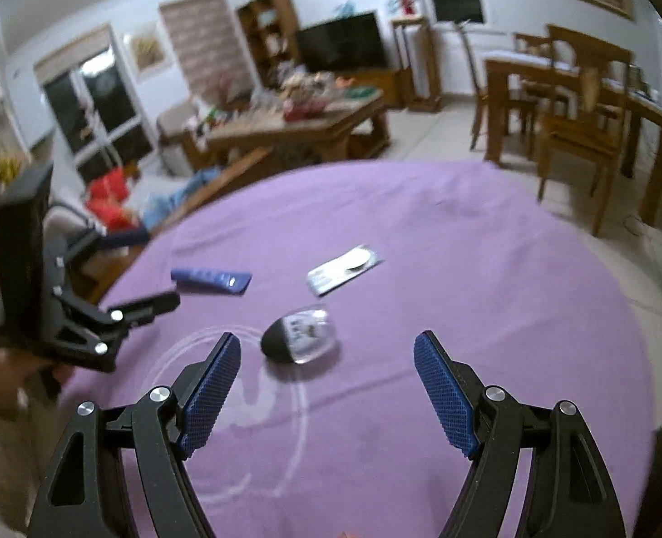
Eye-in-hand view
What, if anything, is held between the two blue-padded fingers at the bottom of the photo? The blue-padded fingers are open and hold nothing.
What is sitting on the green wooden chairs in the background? The chairs are brown, not green.
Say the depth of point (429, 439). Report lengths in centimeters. 12.7 centimetres
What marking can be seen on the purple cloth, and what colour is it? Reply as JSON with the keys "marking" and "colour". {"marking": "large circle with a design inside", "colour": "white"}
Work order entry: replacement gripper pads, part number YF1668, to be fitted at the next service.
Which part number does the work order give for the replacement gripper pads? The work order gives the part number YF1668.
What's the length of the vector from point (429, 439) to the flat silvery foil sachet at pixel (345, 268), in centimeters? 14.4 centimetres
